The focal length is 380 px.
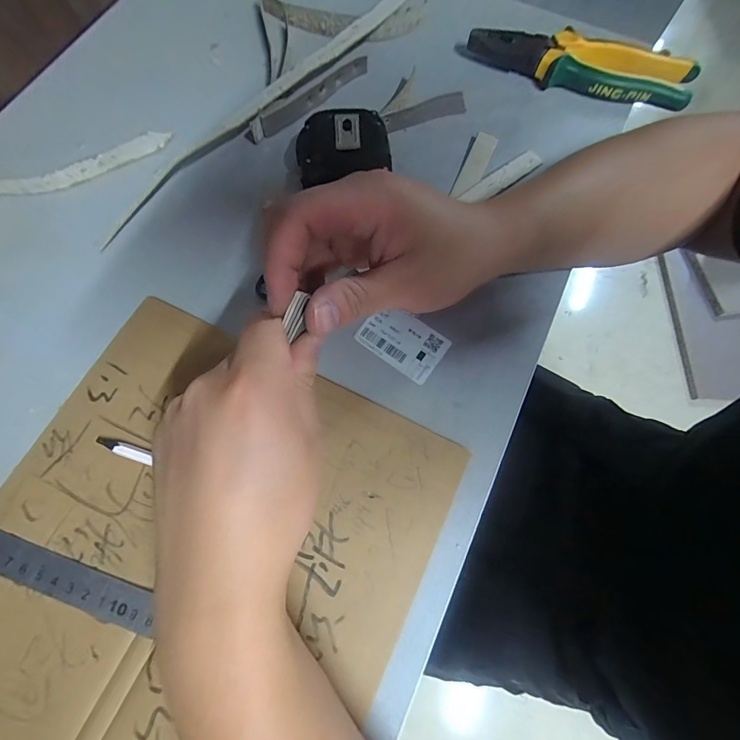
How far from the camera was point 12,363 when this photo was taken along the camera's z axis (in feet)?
0.870

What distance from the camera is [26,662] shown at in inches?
8.16

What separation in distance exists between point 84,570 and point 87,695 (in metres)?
0.061

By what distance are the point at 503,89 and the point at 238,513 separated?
410 millimetres

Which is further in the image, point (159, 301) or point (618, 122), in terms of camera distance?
point (618, 122)

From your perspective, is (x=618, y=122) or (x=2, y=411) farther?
(x=618, y=122)

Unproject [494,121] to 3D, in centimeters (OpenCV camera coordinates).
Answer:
(10.9, -21.8, 33.5)

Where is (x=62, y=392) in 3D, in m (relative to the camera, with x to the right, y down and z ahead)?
(-0.208, 0.015, 0.259)

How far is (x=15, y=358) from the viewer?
0.267m

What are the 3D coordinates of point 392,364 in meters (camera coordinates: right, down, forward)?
(0.016, -0.004, 0.269)

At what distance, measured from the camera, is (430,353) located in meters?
0.271

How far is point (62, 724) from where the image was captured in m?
0.198

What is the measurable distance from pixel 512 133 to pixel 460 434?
267 millimetres

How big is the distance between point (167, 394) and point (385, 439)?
5.74 inches

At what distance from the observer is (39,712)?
199 millimetres

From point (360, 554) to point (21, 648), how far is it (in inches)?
7.49

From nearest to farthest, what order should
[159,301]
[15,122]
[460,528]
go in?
[460,528] → [159,301] → [15,122]

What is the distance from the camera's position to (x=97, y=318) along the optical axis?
276 millimetres

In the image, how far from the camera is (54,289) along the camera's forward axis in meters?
0.281

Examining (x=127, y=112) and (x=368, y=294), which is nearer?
(x=368, y=294)

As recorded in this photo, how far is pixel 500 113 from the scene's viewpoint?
0.338m

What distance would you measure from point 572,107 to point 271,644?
45.1cm

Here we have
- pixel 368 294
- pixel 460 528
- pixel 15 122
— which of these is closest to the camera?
pixel 368 294
